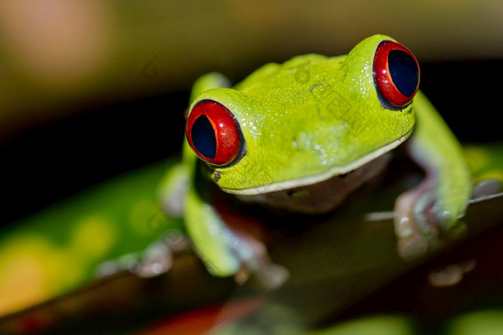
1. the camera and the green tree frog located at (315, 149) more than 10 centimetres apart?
no
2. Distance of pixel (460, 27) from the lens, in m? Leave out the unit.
0.102
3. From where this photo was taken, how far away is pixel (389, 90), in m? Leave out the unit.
0.072
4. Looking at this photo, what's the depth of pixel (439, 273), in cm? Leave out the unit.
6.7
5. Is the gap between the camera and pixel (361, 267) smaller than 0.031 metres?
no
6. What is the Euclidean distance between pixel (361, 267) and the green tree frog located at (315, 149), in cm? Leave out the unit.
1.2
